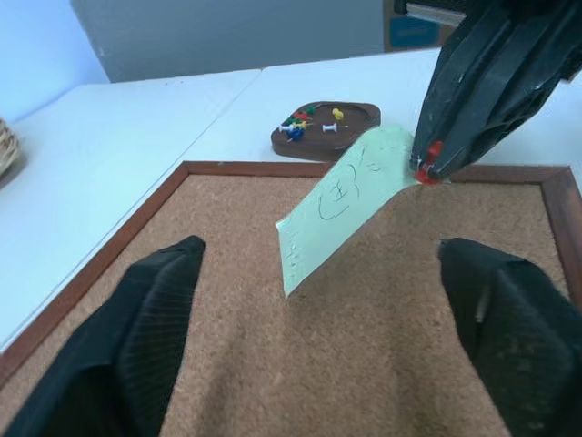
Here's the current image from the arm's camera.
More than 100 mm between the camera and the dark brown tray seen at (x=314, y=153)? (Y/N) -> Y.
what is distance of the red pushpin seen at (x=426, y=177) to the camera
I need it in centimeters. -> Estimated at 11.1 cm.
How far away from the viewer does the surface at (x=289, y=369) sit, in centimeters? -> I'd estimate 15.8 cm.
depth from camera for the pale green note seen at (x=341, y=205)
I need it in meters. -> I'd estimate 0.147 m.
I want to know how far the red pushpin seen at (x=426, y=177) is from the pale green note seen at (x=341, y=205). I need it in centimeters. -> Roughly 4.3 cm in a straight line.
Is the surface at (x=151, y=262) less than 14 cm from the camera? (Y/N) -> Y.
